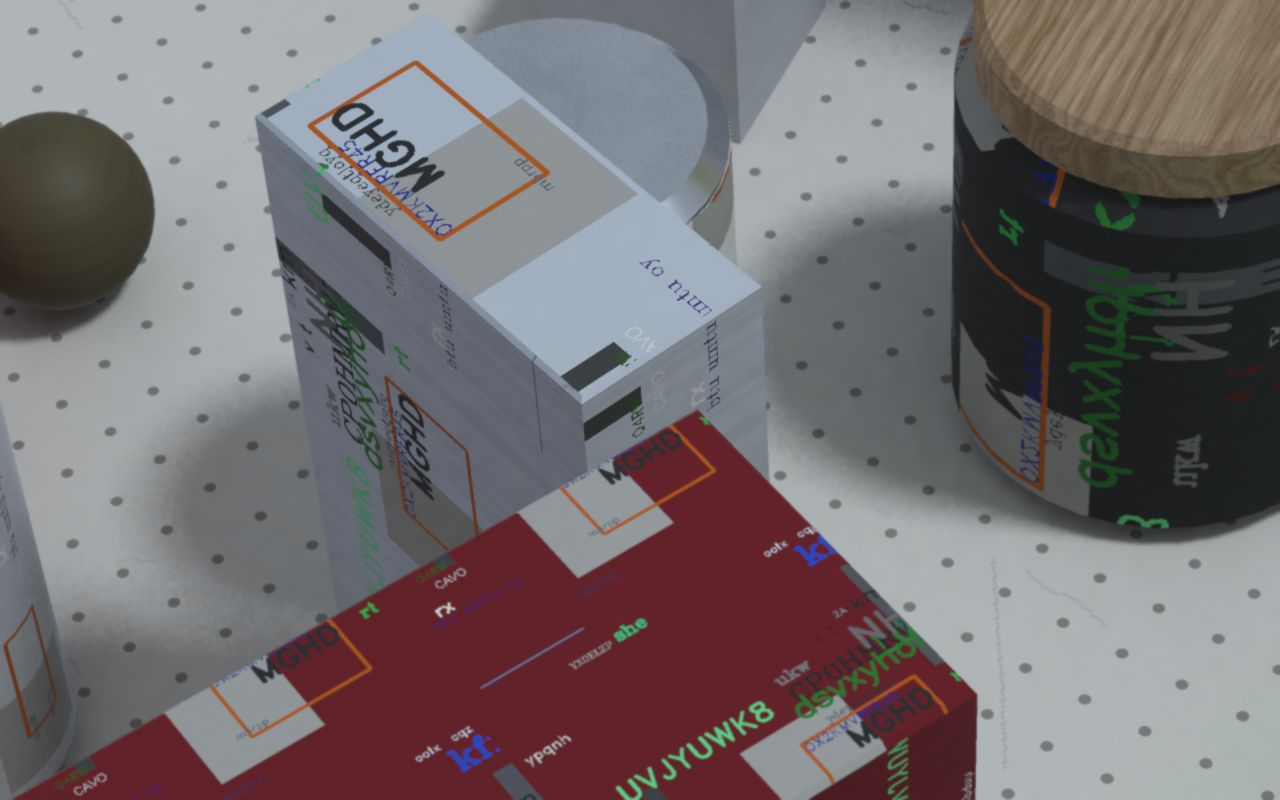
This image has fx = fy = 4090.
depth at the ball at <69, 210> ... 86.5 cm
the spot at <1206, 160> / the ball at <69, 210> distance ... 25.0 cm
farther from lens, the spot at <18, 653> or the spot at <706, 652> ... the spot at <18, 653>
the spot at <795, 363> depth (from camera) ... 87.5 cm
the spot at <1206, 160> depth ... 75.7 cm
